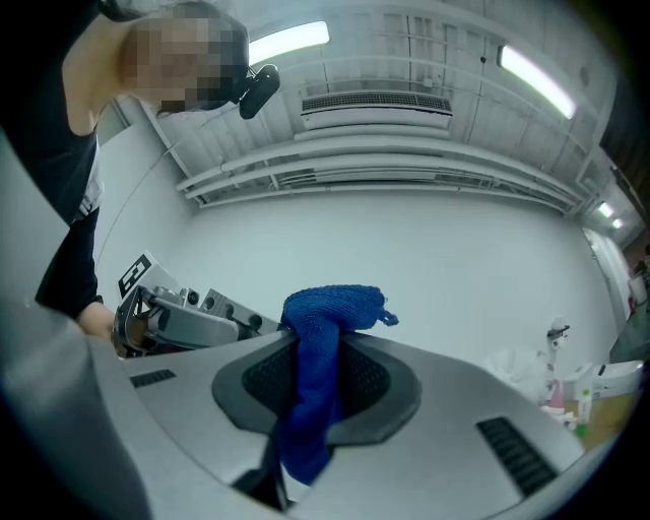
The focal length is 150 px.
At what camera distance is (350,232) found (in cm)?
121.8

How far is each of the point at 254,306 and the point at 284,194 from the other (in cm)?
126.5

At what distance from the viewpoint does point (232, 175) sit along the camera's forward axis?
1.481 metres

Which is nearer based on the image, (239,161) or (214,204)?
(239,161)

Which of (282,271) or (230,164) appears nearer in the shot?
(282,271)

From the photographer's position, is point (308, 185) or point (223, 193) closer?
point (308, 185)

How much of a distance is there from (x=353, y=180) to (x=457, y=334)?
157.1 cm

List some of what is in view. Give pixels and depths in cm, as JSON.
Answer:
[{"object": "cloth", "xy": [330, 310], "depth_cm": 9.1}]

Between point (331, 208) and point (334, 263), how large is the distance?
59.2 centimetres

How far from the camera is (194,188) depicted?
169.3 centimetres

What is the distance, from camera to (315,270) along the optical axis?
3.563ft

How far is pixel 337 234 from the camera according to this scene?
123.2 cm

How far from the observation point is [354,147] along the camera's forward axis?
119.0cm

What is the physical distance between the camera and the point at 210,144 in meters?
1.406

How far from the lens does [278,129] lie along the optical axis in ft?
4.289

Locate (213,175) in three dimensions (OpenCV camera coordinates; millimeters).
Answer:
(-1236, -925, 1402)

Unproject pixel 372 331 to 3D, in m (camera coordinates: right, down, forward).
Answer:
(0.279, 0.424, 0.794)

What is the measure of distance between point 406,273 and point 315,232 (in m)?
0.779
